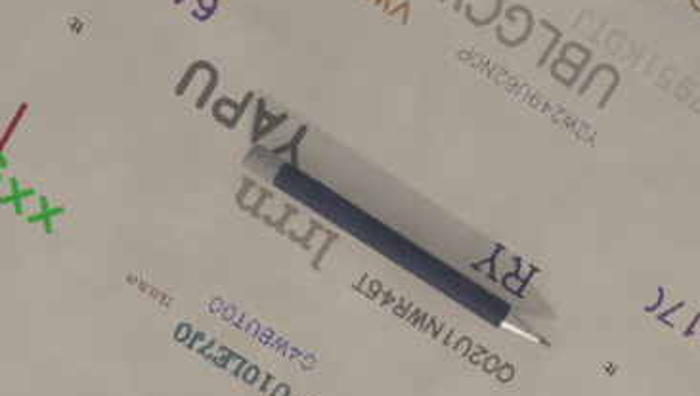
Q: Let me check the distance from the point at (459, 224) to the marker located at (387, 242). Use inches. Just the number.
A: 1.2
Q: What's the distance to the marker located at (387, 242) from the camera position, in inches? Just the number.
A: 12.6
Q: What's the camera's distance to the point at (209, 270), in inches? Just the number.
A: 13.5
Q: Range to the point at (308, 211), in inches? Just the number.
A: 13.2
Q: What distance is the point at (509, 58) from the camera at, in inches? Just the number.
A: 12.6
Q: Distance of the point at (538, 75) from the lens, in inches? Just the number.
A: 12.6
